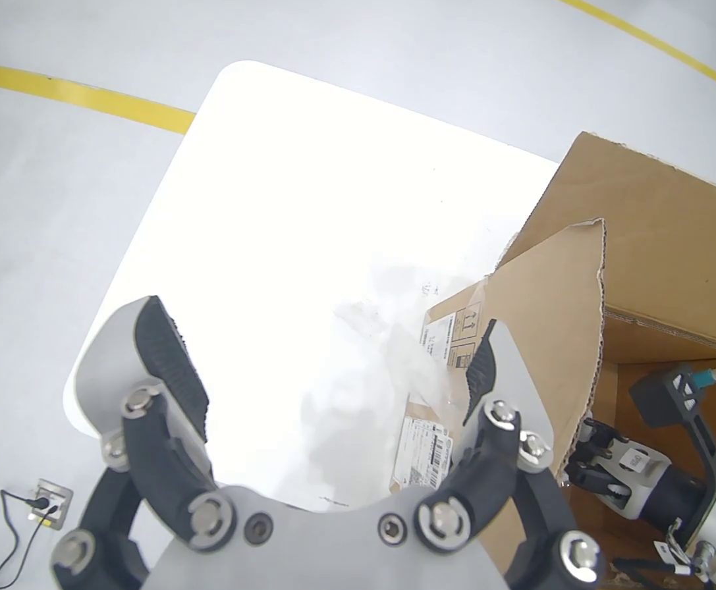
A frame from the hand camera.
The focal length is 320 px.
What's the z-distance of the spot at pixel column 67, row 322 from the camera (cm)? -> ~89.1 cm.
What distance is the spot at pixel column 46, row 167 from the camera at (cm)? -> ~98.7 cm.
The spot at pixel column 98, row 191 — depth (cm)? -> ~100.4 cm.
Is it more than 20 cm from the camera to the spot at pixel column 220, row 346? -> Yes.
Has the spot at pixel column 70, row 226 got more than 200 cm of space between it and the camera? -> No.
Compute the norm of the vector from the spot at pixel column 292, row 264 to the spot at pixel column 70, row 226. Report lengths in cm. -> ~105.5 cm.
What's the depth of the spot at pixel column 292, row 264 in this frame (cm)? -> ~42.6 cm.
